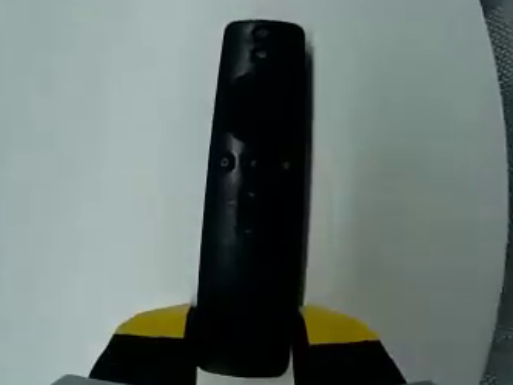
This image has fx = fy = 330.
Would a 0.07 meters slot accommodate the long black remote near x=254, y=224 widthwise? yes
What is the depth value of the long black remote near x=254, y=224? 11.2 centimeters
